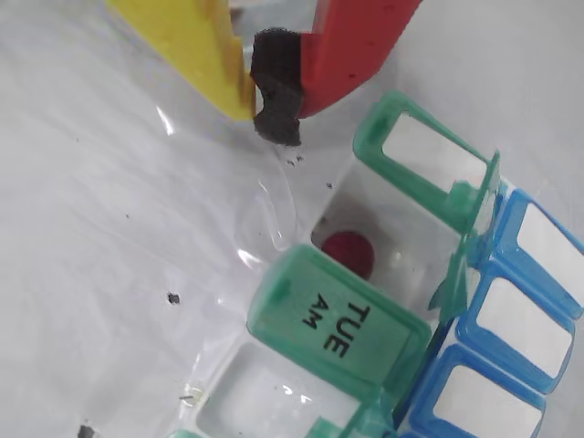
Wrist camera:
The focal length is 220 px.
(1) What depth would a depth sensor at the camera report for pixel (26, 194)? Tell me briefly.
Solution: 12.2cm, roughly.
